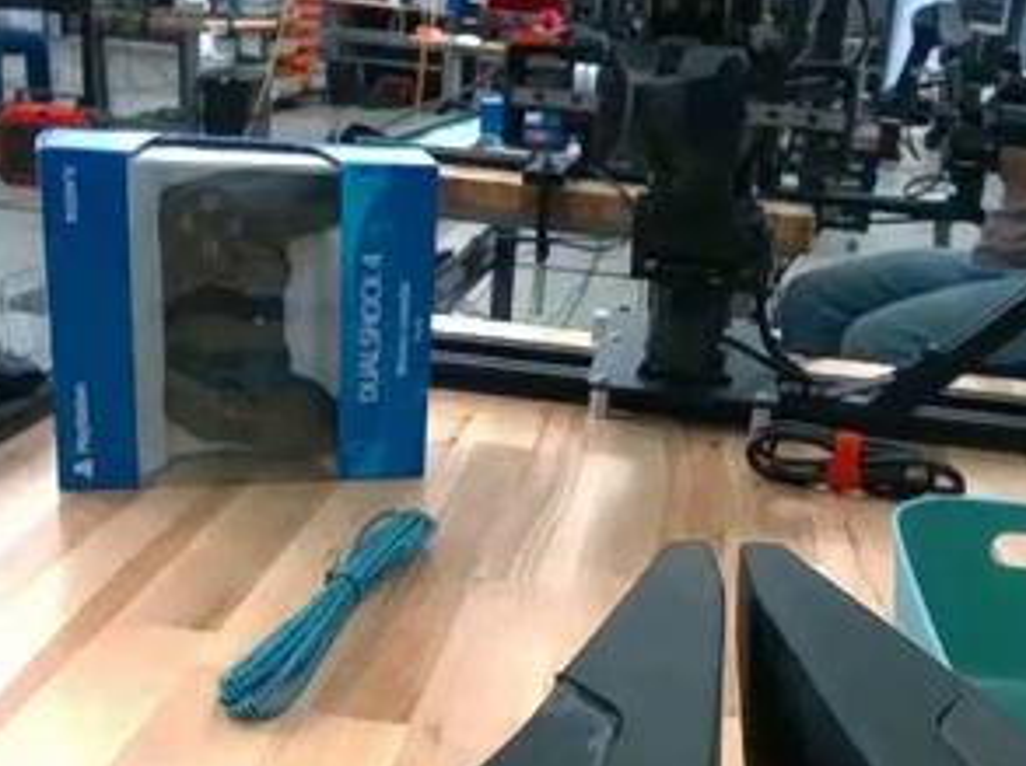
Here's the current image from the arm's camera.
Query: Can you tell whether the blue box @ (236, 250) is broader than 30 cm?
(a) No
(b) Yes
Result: (a) No
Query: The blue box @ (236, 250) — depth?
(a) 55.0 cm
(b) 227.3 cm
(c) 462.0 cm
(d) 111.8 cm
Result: (a) 55.0 cm
